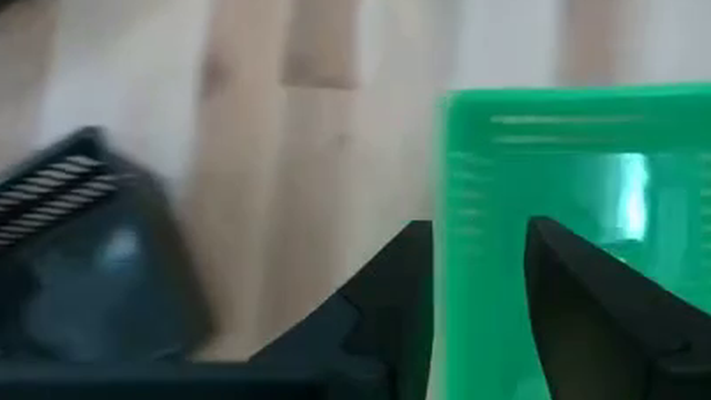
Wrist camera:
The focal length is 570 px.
> gripper has to go left to reach the green basket at pixel 655,166? Write 1 for yes and 0 for no.
0
> How distant is the black basket at pixel 36,274 from the gripper fingertips? Answer in centimetres. Answer in a sentence.
Measured at the fingertips, my distance to the black basket at pixel 36,274 is 28 centimetres.
> How far to go forward till I'm level with the green basket at pixel 655,166? Answer in centimetres. Answer in a sentence.
The axial distance from the jaws to the green basket at pixel 655,166 is 13 centimetres.
